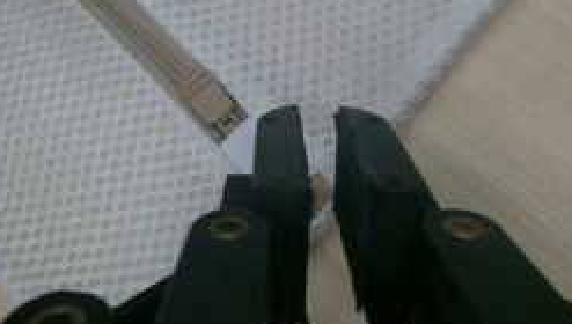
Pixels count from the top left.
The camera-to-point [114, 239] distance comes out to 13.8 cm.
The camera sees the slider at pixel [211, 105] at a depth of 14.6 cm.
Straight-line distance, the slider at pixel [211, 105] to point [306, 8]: 4.1 cm.
